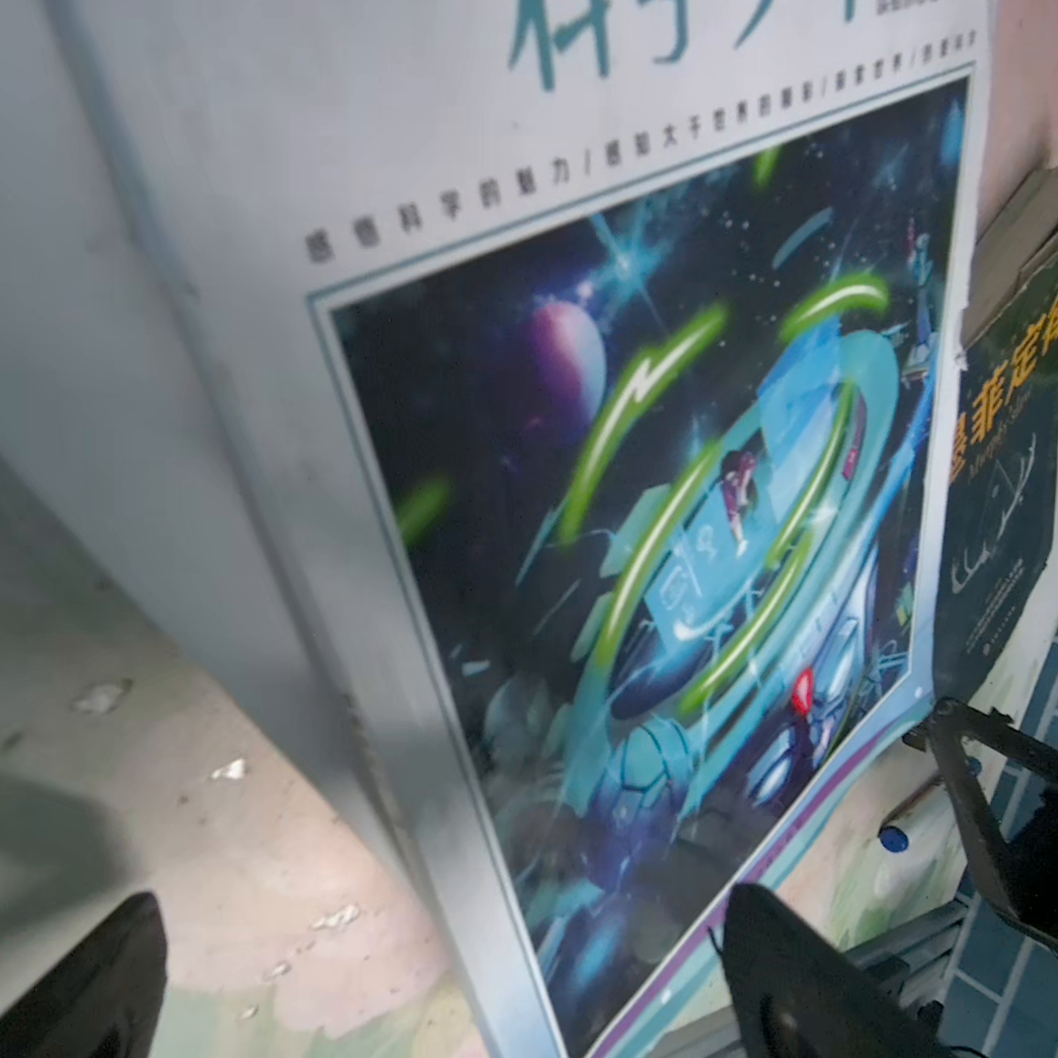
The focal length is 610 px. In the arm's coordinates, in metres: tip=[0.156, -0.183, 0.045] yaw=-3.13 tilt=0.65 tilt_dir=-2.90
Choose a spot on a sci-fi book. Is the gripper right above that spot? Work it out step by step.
Sci-fi book: pixel (554, 221)
Where the gripper would land: (419, 895)
Offset right in the image: about 0.024 m
Offset up in the image: about 0.093 m
Image right, in the arm's axes = (cos(yaw), sin(yaw)) = (cos(-3.13), sin(-3.13)) = (-1.000, -0.012)
Image up, in the arm's axes = (-sin(yaw), cos(yaw)) = (0.012, -1.000)
Move = offset right * image right + offset up * image up = 0.024 * (-1.000, -0.012) + 0.093 * (0.012, -1.000) = (-0.023, -0.093) m
New position = tip + move = (0.156, -0.183) + (-0.023, -0.093) = (0.133, -0.276) m
Distance to move = sqrt((-0.023)^2 + (-0.093)^2) = 0.096 m
Lined up (within 0.02 m)? 0.096 >= 0.02, so no
